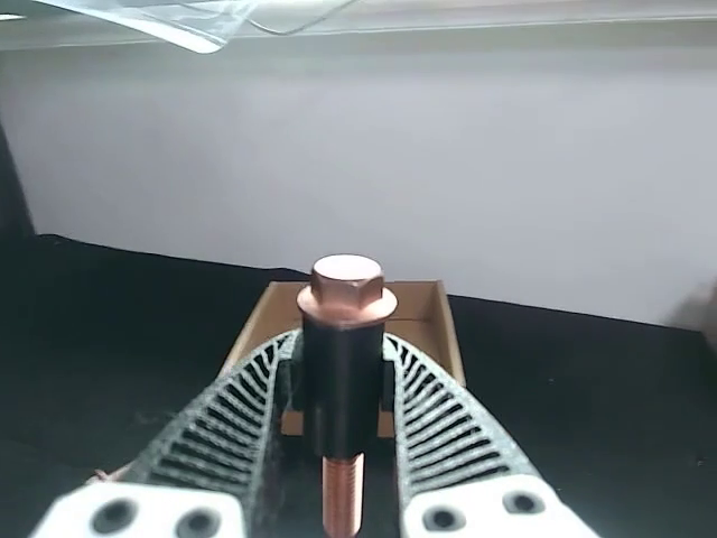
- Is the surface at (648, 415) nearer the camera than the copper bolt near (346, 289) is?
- No.
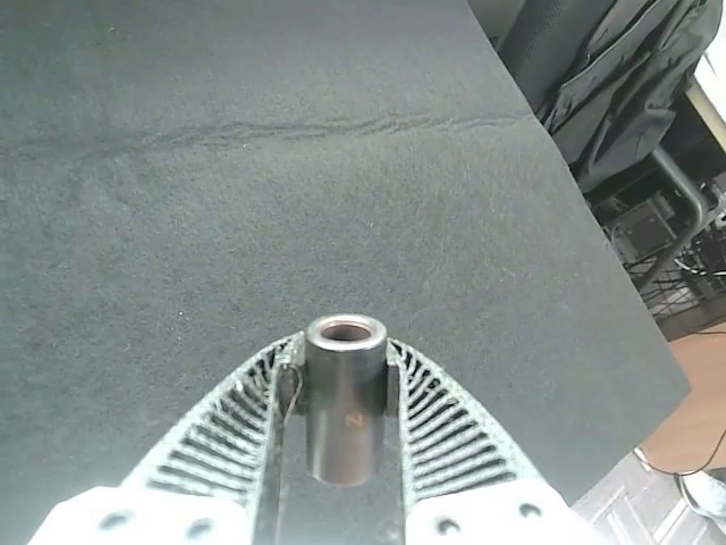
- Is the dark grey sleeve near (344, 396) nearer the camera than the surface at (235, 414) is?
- No.
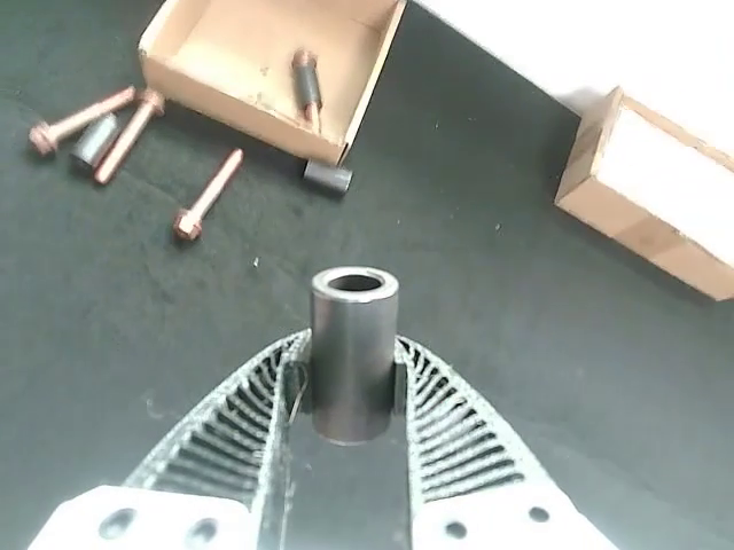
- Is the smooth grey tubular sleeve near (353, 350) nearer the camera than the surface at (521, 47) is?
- Yes.
